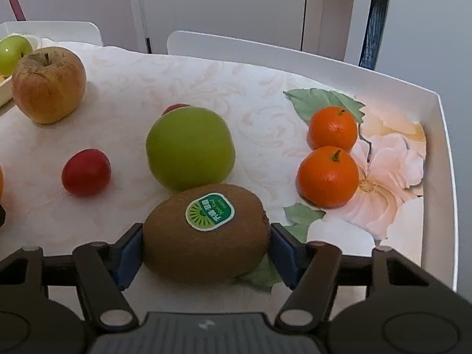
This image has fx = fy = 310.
1. To make space for a caption beside the soft kiwi, away from the round orange near column 328, row 175, should the image be padded on the right or left edge?
left
2. If someone named the wrong side of the round orange near column 328, row 175 for the smooth green apple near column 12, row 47 from the camera's view, which side would a correction say: left or right?
left
3. If this photo were flipped upside down, would the round orange near column 328, row 175 appear above the soft kiwi?
no
4. Suppose someone pokes the smooth green apple so it slides right in the picture; does it go away from the centre or toward the centre of the frame?
toward the centre
5. Horizontally speaking, is the soft kiwi between the small red tomato near column 86, row 173 and the left edge of the image?
no
6. Suppose one were moved onto the camera's line of sight to the other, both keeping their distances. Which of the smooth green apple or the round orange near column 328, row 175 would be blocked?
the smooth green apple
